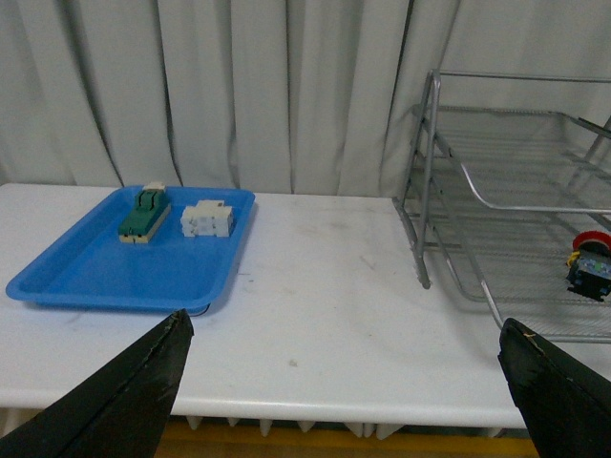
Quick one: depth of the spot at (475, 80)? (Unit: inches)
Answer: Depth: 24.5 in.
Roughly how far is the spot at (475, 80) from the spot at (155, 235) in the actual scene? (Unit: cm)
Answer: Roughly 58.5 cm in a straight line.
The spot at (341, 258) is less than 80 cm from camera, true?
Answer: yes
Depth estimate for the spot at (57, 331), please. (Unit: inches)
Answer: It's about 17.4 in away.
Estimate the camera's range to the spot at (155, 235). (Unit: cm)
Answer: 62.4 cm from the camera.
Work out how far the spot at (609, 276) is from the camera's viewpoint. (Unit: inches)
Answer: Roughly 14.2 in from the viewpoint.
